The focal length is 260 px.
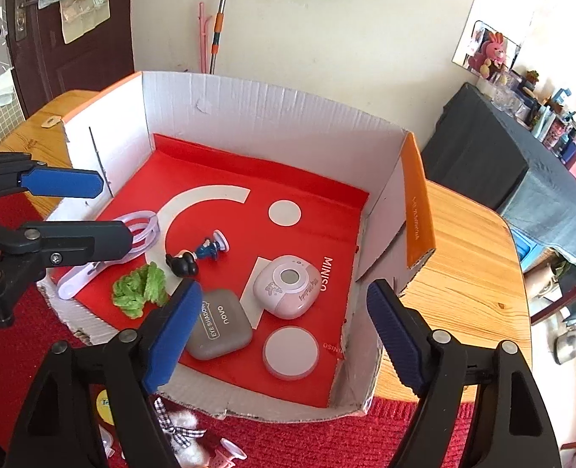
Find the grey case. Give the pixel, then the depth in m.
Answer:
(221, 325), 0.168 m

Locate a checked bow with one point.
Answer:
(183, 431)

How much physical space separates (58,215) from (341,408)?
0.895ft

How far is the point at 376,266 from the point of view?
20.0 centimetres

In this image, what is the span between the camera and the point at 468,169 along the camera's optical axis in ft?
2.416

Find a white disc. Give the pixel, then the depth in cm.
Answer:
(290, 352), 16.6 cm

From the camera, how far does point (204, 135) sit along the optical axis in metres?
0.257

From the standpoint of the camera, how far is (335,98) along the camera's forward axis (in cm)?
112.5

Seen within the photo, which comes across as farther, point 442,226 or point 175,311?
point 442,226

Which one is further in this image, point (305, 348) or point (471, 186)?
point (471, 186)

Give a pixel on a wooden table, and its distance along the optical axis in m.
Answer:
(463, 261), 0.270 m

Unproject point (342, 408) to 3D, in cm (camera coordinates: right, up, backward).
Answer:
(3.3, -10.8, -13.2)

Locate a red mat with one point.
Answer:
(327,452)

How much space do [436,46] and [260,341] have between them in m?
1.230

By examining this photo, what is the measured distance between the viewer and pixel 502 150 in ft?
1.781

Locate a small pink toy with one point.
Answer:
(228, 458)

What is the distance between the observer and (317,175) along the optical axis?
0.257 metres

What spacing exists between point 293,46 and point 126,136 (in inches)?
42.10

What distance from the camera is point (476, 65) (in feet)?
2.441

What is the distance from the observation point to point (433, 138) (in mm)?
1071

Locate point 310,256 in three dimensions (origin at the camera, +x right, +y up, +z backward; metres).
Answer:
(0.020, -0.020, -0.237)

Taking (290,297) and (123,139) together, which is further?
(123,139)
